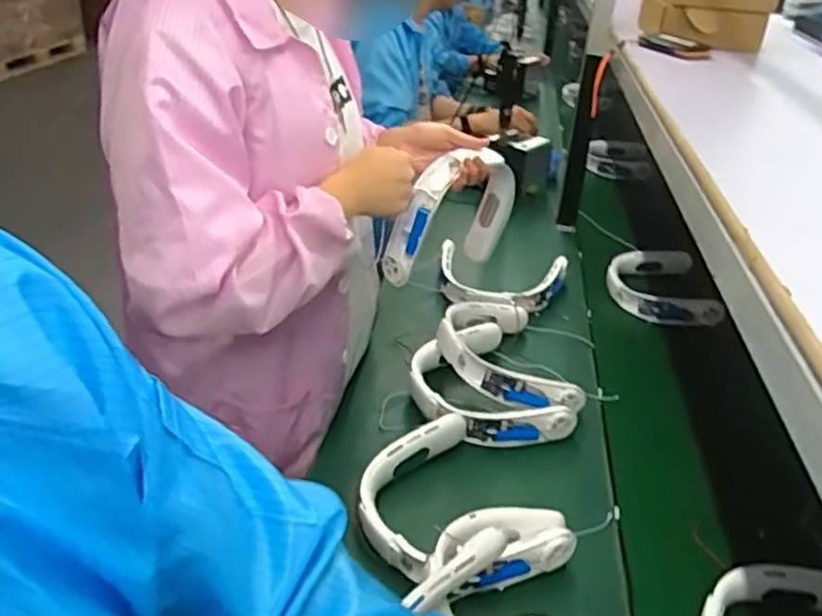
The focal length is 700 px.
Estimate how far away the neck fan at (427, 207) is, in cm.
101.5
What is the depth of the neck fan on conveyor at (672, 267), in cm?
140.0
